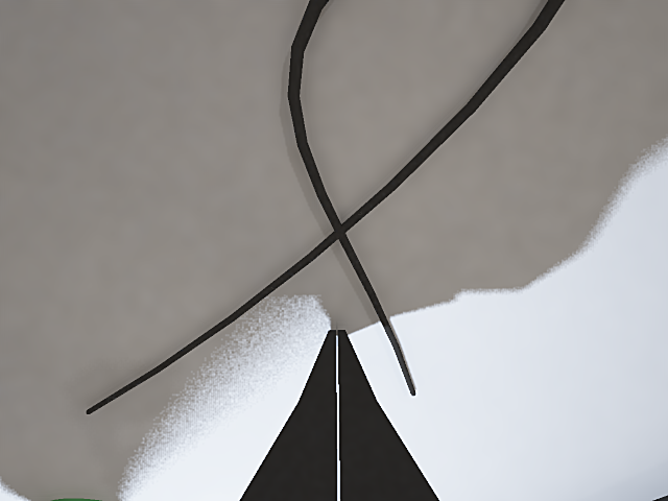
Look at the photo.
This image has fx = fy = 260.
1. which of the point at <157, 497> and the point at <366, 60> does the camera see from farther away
the point at <157, 497>
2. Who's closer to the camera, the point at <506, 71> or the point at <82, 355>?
the point at <506, 71>
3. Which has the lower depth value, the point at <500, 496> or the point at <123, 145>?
the point at <123, 145>
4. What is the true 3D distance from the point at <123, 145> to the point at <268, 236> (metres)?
roughly 0.056 meters
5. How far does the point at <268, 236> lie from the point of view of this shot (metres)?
roughly 0.106 meters
